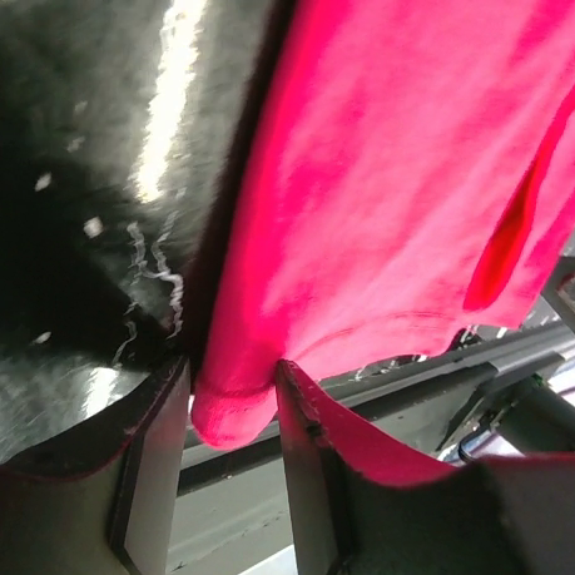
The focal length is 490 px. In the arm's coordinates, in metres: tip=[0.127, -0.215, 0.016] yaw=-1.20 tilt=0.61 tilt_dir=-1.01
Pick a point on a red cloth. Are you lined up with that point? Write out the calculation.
Red cloth: at (440, 138)
Going straight down, the gripper lands at: (228, 368)
Offset right in the image ≈ 0.079 m
Offset up in the image ≈ 0.053 m
Image right, in the arm's axes = (cos(yaw), sin(yaw)) = (cos(-1.20), sin(-1.20)) = (0.362, -0.932)
Image up, in the arm's axes = (-sin(yaw), cos(yaw)) = (0.932, 0.362)
Move = offset right * image right + offset up * image up = 0.079 * (0.362, -0.932) + 0.053 * (0.932, 0.362) = (0.078, -0.054) m
Target = tip + move = (0.127, -0.215) + (0.078, -0.054) = (0.205, -0.269) m
Length of the move = sqrt(0.078^2 + (-0.054)^2) = 0.095 m
Lined up (within 0.02 m)? 0.095 >= 0.02, so no
